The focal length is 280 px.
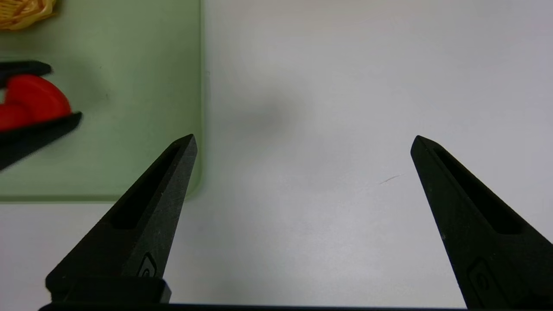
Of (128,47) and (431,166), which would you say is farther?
(128,47)

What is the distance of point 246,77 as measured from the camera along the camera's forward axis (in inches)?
12.10

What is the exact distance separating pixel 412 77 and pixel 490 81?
0.284 feet

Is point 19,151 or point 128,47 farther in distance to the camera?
point 128,47

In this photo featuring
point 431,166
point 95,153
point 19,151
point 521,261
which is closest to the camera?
point 521,261

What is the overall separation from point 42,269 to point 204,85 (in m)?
0.270

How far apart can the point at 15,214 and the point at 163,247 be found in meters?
0.338

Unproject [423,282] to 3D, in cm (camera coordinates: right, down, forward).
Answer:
(15.8, 13.7, 30.4)

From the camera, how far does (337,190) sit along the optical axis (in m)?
0.306

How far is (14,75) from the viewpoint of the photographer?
196 mm

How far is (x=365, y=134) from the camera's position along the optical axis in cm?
30.6

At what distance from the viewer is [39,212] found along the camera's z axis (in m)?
0.305

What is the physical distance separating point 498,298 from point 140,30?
359mm

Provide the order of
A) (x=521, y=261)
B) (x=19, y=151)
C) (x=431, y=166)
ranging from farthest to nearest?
(x=19, y=151) → (x=431, y=166) → (x=521, y=261)

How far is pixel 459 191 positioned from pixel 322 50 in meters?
0.258

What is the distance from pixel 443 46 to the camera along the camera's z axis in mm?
308

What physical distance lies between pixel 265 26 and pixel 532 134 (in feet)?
1.039

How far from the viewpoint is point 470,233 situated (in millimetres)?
78

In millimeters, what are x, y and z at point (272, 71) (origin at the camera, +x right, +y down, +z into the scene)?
(-7, -94, 307)

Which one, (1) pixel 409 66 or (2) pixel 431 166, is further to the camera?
(1) pixel 409 66

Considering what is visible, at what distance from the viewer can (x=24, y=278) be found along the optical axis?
12.02 inches

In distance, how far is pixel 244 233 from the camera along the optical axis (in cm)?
30.5

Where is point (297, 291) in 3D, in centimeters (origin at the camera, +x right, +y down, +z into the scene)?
(2.0, 14.7, 30.5)
